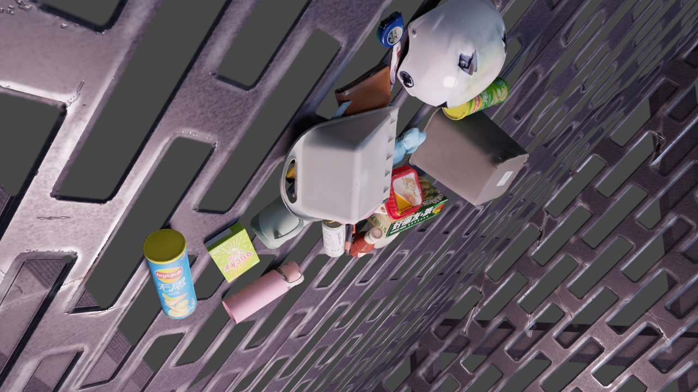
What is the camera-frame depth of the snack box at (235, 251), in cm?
106.3
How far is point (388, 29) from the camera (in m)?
0.892
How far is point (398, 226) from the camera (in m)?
1.339
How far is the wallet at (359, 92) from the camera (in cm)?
98.4
